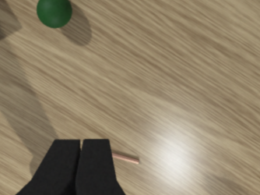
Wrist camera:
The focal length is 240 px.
Where's the driver bit relative to the claw, left or right?

right

Is the fingertip distance to the ball shorter than 20 cm? True or false?

true

What is the remaining forward travel for the fingers to reach the driver bit in centimetres?

13.3

Where is the driver bit vertically relative to where my hand is pointing, in the wrist camera image in centimetres? Use signs: + is up.

-8.8

